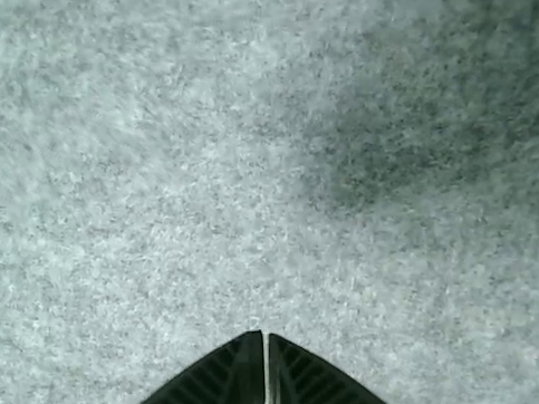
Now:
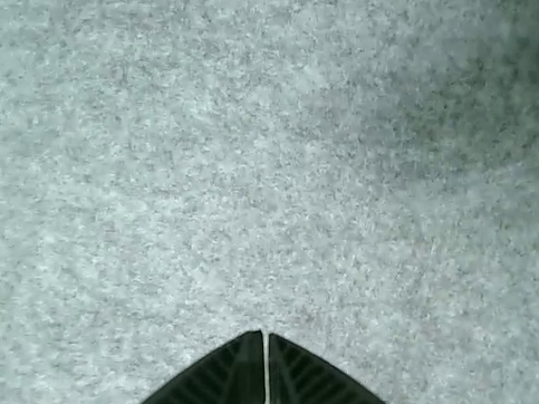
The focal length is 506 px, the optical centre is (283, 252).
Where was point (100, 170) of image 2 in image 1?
[20, 213]
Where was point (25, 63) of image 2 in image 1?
out of view
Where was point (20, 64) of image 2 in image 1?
out of view
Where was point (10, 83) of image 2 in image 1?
out of view
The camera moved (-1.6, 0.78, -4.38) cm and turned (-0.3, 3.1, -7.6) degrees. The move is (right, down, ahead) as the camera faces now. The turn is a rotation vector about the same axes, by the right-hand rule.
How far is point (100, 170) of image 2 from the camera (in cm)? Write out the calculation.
Same point in image 1: (20, 213)
Lens distortion: small
With the camera's turn undone = (20, 213) rotated by (0.3, -3.1, 7.6) degrees = (-8, 172)
Disparity in x = -8 - 100 = -108 px
Pixels from centre = -8 - 283 = -291 px
Depth = (focal length * move right - pixels from centre * move ahead) / disparity = (506 * (-1.6) - (-291) * (-4.38)) / (-108) = (-809.6 - 1274.58) / (-108) = -2084.18 / (-108) = 19.3 cm
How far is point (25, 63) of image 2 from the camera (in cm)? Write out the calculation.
Same point in image 1: out of view, so can't triangulate
Depth by eye: about 17.7 cm
